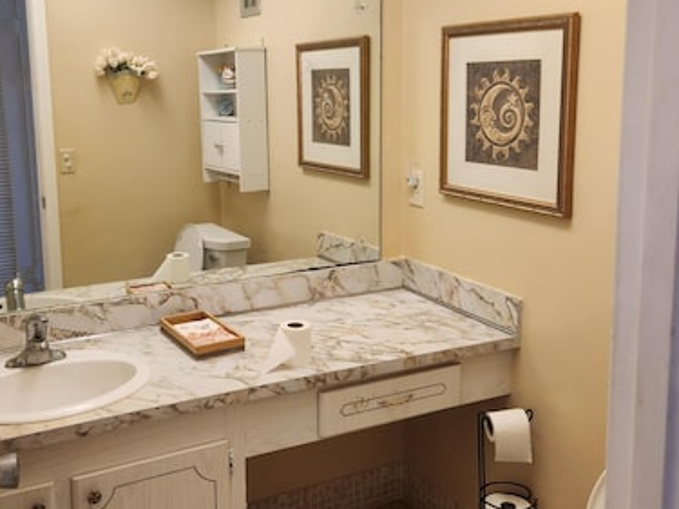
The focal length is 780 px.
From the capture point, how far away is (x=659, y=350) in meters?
0.74

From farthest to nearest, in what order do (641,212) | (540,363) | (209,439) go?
1. (540,363)
2. (209,439)
3. (641,212)

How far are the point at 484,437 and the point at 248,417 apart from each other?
905mm

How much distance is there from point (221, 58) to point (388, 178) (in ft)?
2.36

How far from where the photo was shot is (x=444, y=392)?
2310 millimetres

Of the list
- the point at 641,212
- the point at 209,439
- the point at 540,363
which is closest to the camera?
the point at 641,212

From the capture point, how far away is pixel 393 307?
2630 millimetres

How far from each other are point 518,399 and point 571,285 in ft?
1.48

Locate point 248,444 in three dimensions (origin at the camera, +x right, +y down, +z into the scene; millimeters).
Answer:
(-238, 491, 2038)

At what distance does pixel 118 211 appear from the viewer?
2.29 metres

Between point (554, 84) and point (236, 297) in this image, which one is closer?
point (554, 84)

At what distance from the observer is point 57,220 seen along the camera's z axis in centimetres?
219

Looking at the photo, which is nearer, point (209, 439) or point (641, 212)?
point (641, 212)

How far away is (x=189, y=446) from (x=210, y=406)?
0.14m

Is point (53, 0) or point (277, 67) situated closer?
point (53, 0)

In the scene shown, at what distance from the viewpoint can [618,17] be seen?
1.94 metres

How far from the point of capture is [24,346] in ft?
6.98

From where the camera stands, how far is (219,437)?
199 cm

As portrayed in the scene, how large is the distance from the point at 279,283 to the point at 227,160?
45 centimetres

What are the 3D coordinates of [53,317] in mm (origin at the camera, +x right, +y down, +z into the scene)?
(-831, 185, 2208)

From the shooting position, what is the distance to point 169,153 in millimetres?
2347

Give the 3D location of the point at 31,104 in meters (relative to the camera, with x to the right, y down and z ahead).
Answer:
(-0.86, -0.42, 2.09)

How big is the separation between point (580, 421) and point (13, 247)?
1660 millimetres
